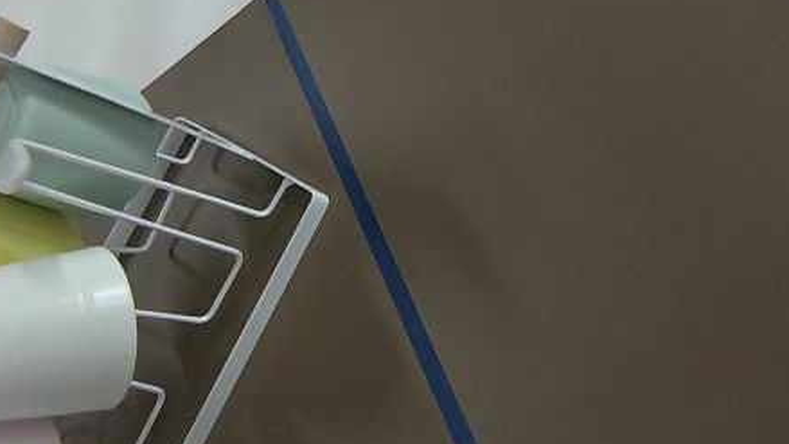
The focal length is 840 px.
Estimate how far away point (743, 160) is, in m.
0.369
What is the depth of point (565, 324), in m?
0.381
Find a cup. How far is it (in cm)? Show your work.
Location: (20, 340)
Edge pixels: (5, 267), (20, 418)
Span in the image = sqrt((20 - 5)^2 + (418 - 267)^2) = 152 px
Actual span: about 6.4 cm
Depth = focal length * actual span / span in the image = 840 * 6.4 / 152 = 35.4 cm
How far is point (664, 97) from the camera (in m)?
0.395
